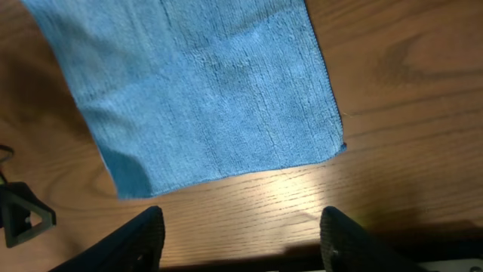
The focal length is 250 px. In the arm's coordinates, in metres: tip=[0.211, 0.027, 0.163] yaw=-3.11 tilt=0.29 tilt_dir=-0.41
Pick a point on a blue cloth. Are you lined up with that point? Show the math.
Blue cloth: pixel (197, 76)
Spot straight below the gripper: (284, 120)
Gap right in the image ≈ -0.097 m
Gap up in the image ≈ 0.042 m
Image right, in the arm's axes = (cos(yaw), sin(yaw)) = (cos(-3.11), sin(-3.11)) = (-1.000, -0.032)
Image up, in the arm's axes = (-sin(yaw), cos(yaw)) = (0.032, -1.000)
Move = gap right * image right + gap up * image up = -0.097 * (-1.000, -0.032) + 0.042 * (0.032, -1.000) = (0.098, -0.039) m
Target = tip + move = (0.211, 0.027) + (0.098, -0.039) = (0.309, -0.012) m
Length of the move = sqrt(0.098^2 + (-0.039)^2) = 0.105 m
Lined up (within 0.02 m)? 0.105 >= 0.02, so no
